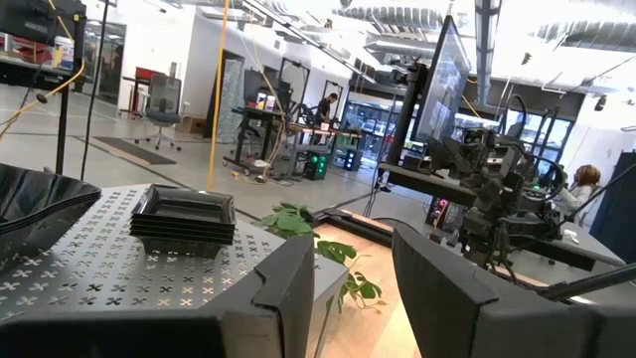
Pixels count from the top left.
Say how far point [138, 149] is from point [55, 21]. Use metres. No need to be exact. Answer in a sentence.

They're about 2.4 metres apart.

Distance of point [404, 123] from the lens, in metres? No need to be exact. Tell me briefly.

Around 1.2 metres.

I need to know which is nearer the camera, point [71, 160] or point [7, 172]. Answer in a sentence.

Point [7, 172] is closer to the camera.

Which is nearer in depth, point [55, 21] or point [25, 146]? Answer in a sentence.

Pretty sure it's point [55, 21].

